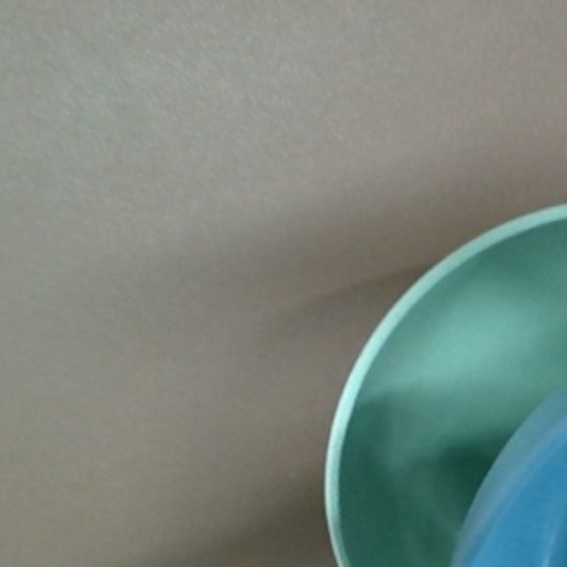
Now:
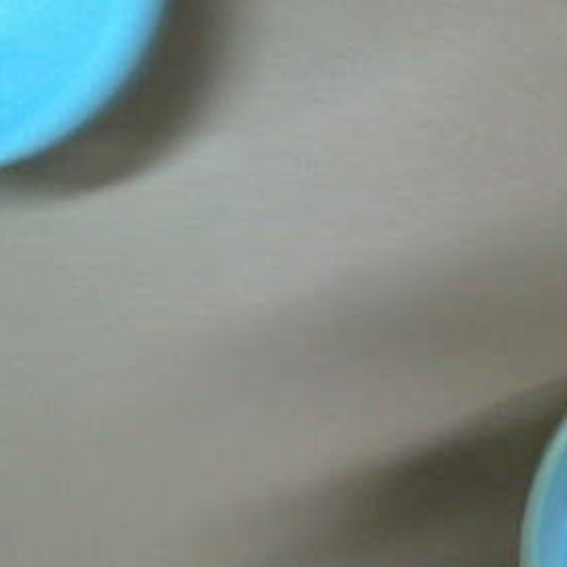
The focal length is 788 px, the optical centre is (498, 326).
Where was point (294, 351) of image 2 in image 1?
[37, 219]
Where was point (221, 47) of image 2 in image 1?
out of view
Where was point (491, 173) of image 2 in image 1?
out of view
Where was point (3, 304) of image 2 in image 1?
out of view
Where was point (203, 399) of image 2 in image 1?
out of view
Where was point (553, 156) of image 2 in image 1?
out of view
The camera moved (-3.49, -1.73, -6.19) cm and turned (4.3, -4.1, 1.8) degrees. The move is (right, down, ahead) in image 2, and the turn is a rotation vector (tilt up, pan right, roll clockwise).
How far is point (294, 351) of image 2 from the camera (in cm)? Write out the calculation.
Match in image 1: (37, 219)
Lens distortion: small
Without the rotation = (37, 219) rotated by (-4.3, 4.1, -1.8) degrees = (110, 295)
Parallax in x = 110 - 294 = -184 px
Pixels from centre = 110 - 498 = -388 px
Depth = (focal length × move right - pixels from centre × move ahead) / parallax = (788 × (-3.49) - (-388) × (-6.19)) / (-184) = (-2750.12 - 2401.72) / (-184) = -5151.84 / (-184) = 28.0 cm
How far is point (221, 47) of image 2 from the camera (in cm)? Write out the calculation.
Match in image 1: out of view, so can't triangulate
Depth ≈ 25.5 cm
